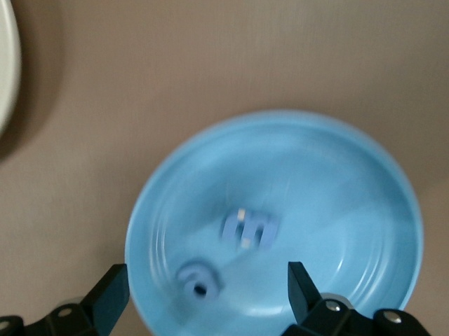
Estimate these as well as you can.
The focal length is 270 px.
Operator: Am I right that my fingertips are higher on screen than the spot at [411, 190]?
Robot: no
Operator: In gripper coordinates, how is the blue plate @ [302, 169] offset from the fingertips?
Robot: 2.5 inches to the right; 2.2 inches up; 1.2 inches forward
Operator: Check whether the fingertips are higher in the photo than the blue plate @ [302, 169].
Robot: no
